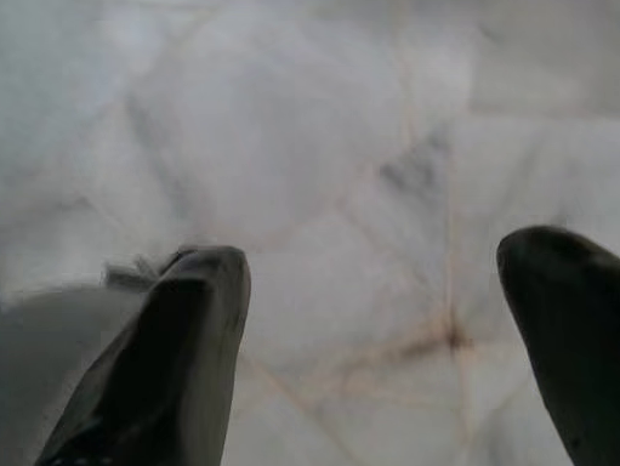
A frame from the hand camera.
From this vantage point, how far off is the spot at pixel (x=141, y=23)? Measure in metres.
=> 0.588 metres
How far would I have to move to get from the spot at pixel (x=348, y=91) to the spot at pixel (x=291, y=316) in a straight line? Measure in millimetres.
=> 301 millimetres
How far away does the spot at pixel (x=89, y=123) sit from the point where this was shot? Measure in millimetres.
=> 598 millimetres
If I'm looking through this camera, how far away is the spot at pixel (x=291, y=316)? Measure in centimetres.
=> 65.5 centimetres
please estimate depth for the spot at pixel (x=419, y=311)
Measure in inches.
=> 26.4 inches
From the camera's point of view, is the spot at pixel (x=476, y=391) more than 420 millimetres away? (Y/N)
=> Y
